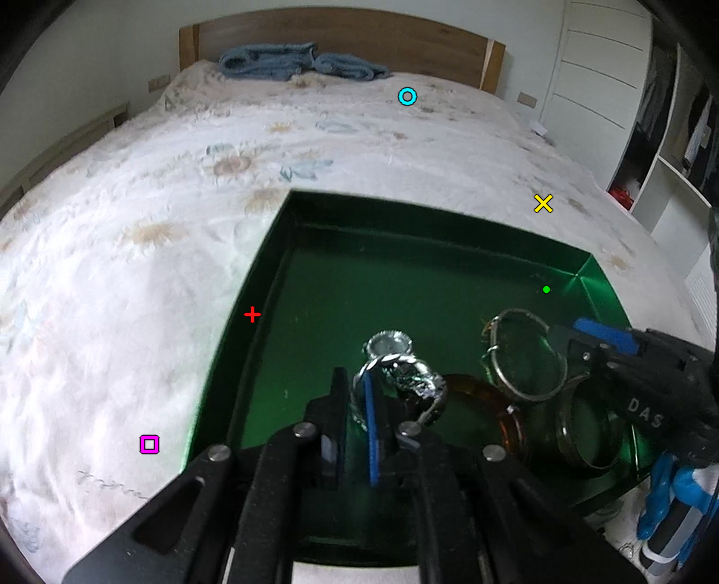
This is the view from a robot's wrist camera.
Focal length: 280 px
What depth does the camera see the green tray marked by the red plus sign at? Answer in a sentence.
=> Relative to the camera, the green tray marked by the red plus sign sits at a depth of 14cm.
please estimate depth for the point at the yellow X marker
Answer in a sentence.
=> The photo places the point at the yellow X marker at a depth of 33cm.
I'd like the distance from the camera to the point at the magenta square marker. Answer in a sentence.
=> The point at the magenta square marker sits 10cm from the camera.
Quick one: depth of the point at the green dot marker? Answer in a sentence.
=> In camera coordinates, the point at the green dot marker has a depth of 20cm.
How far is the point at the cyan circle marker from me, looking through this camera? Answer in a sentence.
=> Looking through the camera, the point at the cyan circle marker is about 84cm away.
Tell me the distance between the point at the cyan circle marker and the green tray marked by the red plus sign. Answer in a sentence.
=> The distance from the point at the cyan circle marker to the green tray marked by the red plus sign is 109cm.
